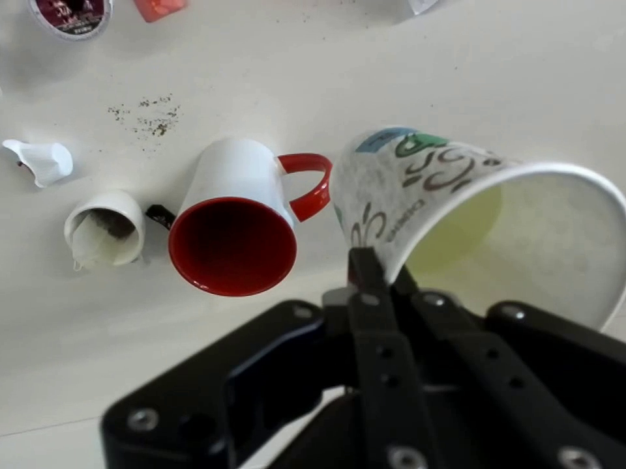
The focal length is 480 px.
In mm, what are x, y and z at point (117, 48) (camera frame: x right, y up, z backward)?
(-144, 137, -345)

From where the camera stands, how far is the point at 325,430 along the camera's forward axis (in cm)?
8.5

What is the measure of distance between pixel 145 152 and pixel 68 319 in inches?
8.88

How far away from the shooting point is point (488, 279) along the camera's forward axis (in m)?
0.209

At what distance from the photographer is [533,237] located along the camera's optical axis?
196mm

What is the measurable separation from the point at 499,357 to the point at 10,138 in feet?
1.349

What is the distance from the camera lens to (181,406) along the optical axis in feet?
0.285

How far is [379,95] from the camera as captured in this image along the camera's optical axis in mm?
385

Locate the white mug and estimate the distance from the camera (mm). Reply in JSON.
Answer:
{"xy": [242, 172], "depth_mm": 344}

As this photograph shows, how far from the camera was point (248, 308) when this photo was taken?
0.515 m

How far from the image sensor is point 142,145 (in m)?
0.391

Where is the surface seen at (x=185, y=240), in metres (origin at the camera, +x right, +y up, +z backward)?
(-0.090, -0.004, -0.331)

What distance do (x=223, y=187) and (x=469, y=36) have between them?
0.706ft

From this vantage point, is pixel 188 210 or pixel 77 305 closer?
pixel 188 210

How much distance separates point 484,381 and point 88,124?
14.75 inches

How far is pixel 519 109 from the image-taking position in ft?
1.322

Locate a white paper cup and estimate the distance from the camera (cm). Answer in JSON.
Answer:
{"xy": [426, 172], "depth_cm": 16.3}

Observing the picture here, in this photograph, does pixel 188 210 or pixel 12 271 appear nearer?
pixel 188 210

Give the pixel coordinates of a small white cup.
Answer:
[124,217]

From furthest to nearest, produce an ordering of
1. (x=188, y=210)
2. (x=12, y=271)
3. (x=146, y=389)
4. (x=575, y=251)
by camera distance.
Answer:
(x=12, y=271), (x=188, y=210), (x=575, y=251), (x=146, y=389)
